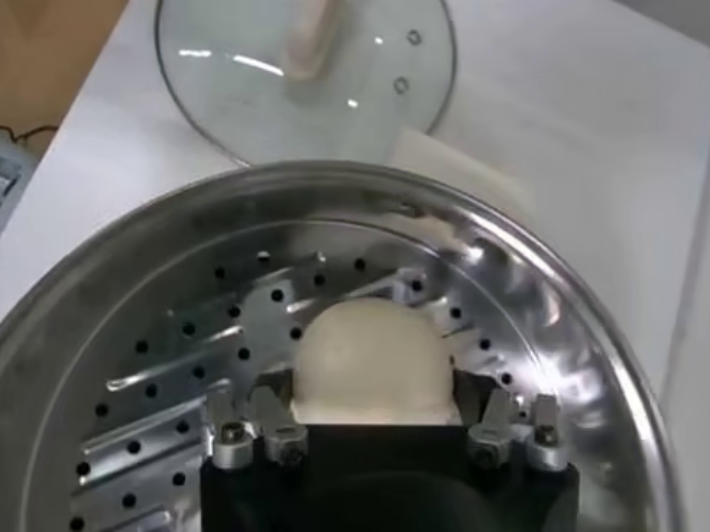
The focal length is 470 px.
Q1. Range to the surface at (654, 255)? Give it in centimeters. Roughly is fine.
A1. About 47 centimeters.

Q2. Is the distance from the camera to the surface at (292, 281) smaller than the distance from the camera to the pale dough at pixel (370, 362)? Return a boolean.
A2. False

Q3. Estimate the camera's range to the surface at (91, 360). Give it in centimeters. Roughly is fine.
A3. About 24 centimeters.

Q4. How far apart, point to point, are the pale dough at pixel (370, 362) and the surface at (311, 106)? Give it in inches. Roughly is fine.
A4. About 12 inches.

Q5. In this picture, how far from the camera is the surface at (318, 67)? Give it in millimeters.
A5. About 433 millimeters.

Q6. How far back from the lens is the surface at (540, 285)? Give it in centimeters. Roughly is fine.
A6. About 22 centimeters.

